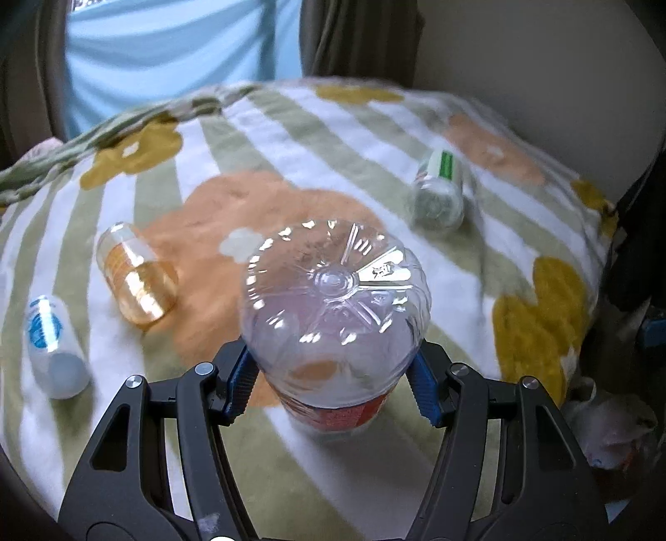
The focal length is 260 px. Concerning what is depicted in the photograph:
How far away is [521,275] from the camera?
251 mm

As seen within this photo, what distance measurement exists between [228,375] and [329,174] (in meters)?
0.341

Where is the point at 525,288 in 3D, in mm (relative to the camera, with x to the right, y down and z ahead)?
(228, 32, 237)

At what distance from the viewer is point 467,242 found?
0.913 ft

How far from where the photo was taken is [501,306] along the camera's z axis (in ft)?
0.716

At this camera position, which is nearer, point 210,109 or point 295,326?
point 295,326

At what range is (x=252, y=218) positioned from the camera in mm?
292

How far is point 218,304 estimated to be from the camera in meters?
0.205

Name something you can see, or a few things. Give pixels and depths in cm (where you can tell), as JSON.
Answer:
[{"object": "blanket", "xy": [416, 124], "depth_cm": 50.7}, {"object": "clear plastic cup", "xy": [334, 307]}]

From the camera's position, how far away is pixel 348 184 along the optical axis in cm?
35.4

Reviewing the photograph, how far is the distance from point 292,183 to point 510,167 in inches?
19.49

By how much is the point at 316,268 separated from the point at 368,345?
3.3cm

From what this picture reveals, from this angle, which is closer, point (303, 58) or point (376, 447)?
point (376, 447)

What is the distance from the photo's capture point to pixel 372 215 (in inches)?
11.98

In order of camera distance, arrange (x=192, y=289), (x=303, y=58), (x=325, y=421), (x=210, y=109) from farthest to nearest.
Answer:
(x=303, y=58) → (x=210, y=109) → (x=192, y=289) → (x=325, y=421)

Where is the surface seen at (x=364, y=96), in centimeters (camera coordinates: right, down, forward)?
(8.8, -43.7, 57.3)

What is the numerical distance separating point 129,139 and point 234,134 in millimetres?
296

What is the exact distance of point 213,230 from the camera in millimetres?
275
